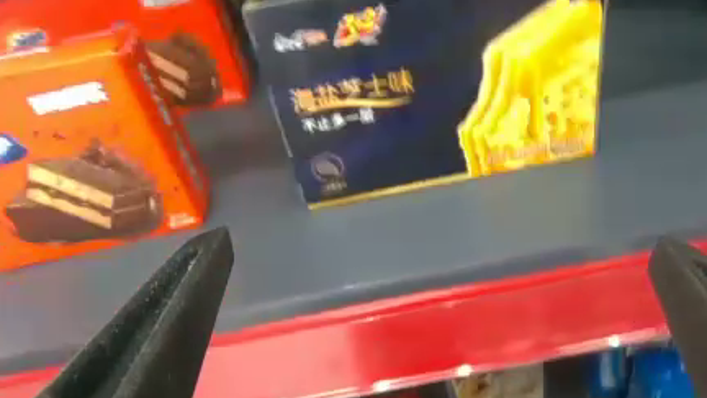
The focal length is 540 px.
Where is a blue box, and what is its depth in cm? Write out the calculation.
Position in the image: (424, 87)
Edge pixels: (271, 101), (602, 50)
Size in the image = sqrt((602 - 271)^2 + (101 - 50)^2) = 335 px
True size: about 15.8 cm
Distance = focal length * true size / size in the image = 540 * 15.8 / 335 = 25.5 cm
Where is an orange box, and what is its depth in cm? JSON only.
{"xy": [33, 169], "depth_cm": 25.8}
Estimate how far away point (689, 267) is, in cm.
11.0
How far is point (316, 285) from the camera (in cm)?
24.0
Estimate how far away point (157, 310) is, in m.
0.097
